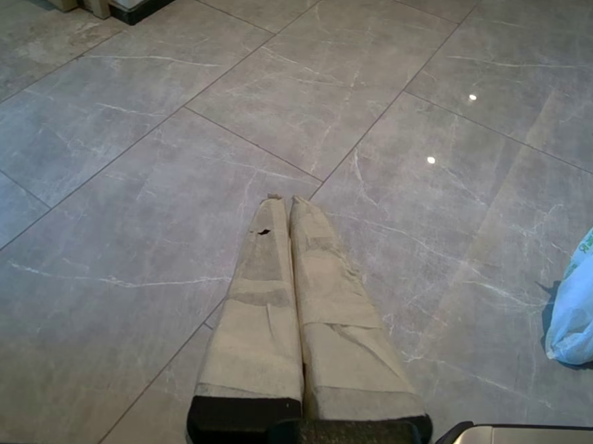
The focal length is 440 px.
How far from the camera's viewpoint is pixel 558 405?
0.761 m

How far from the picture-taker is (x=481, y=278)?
0.891 metres

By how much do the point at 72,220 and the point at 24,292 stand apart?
0.571ft

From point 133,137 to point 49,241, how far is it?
325mm

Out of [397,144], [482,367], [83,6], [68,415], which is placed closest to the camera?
[68,415]

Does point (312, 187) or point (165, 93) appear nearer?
point (312, 187)

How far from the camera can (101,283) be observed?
779mm

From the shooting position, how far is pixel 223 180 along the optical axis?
96.5cm

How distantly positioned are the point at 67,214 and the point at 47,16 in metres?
0.794

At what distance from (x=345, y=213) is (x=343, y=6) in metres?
0.849

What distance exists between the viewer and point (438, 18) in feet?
4.787

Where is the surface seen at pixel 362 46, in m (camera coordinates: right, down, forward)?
(0.188, -0.513, 1.328)

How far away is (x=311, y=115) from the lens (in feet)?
3.680

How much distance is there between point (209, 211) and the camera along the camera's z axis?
90.9cm

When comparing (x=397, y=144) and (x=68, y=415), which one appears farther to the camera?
(x=397, y=144)

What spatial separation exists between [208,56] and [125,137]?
1.237 feet

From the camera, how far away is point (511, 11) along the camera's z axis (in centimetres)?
152.7

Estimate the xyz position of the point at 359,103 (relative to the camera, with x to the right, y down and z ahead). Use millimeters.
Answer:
(157, -304, 1169)

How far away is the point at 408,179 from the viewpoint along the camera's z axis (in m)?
1.025

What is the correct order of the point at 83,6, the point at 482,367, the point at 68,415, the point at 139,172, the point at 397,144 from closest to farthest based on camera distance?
the point at 68,415, the point at 482,367, the point at 139,172, the point at 397,144, the point at 83,6

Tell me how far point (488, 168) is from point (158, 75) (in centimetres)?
86.0

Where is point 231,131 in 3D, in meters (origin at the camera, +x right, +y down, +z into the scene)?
(-0.160, -0.218, 1.058)

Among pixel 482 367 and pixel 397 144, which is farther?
pixel 397 144
